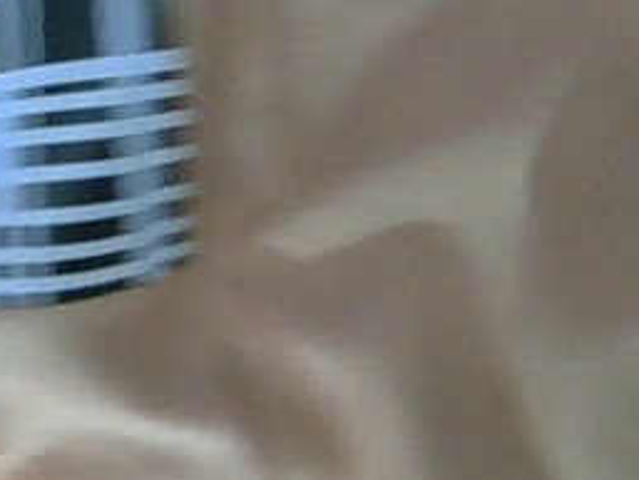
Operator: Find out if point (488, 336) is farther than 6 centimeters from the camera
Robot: Yes
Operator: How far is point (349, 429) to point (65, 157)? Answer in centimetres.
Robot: 4.4 centimeters
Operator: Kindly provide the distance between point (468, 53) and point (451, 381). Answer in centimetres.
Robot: 3.5 centimeters
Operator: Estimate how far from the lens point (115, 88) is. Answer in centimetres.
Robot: 10.1 centimeters
